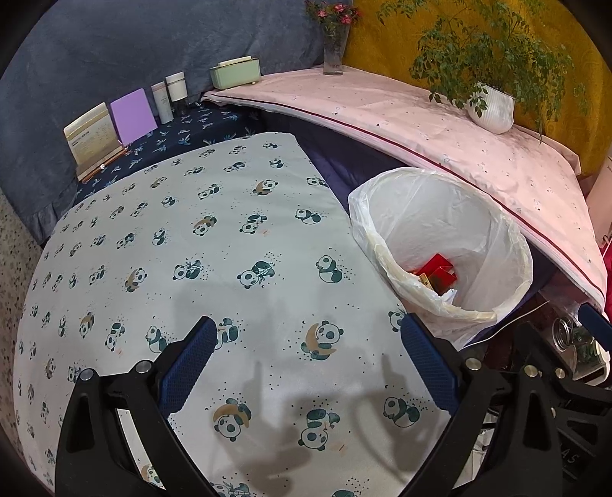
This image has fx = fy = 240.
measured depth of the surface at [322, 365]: 6.7 inches
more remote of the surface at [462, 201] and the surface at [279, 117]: the surface at [279, 117]
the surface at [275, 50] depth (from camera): 32.7 inches
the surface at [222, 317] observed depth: 8.0 inches
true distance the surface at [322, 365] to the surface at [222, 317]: 3.9 inches
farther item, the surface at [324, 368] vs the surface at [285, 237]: the surface at [285, 237]
